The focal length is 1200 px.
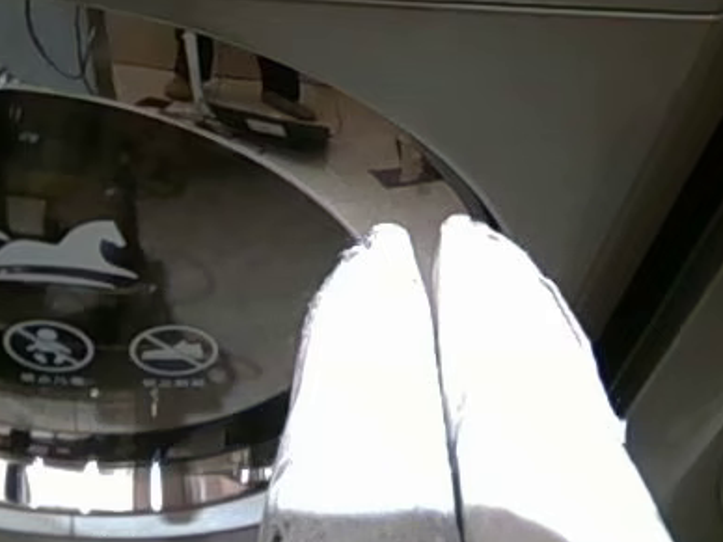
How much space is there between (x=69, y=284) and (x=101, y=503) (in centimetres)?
26.1

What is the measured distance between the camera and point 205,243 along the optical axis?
0.656m

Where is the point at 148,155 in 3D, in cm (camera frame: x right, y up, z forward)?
(-10.5, 5.6, 59.4)

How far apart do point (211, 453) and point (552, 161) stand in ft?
1.254

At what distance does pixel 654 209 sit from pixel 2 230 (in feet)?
1.131

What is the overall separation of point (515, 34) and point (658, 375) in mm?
326

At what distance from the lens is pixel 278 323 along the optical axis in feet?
2.353

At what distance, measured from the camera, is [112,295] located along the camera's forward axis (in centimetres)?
69.5

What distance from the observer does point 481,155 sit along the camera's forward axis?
57.9 centimetres

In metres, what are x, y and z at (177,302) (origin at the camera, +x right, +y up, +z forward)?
(-0.107, -0.018, 0.700)

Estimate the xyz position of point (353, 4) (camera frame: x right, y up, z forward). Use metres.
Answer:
(-0.004, 0.107, 0.491)

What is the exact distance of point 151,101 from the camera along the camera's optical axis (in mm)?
552

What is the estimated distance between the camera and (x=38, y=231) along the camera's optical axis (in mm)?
647

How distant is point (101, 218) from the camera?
0.638 metres

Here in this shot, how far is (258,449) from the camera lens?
844 mm

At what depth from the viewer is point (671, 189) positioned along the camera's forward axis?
0.625 metres

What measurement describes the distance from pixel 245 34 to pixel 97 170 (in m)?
0.139

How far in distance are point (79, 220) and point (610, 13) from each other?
11.71 inches
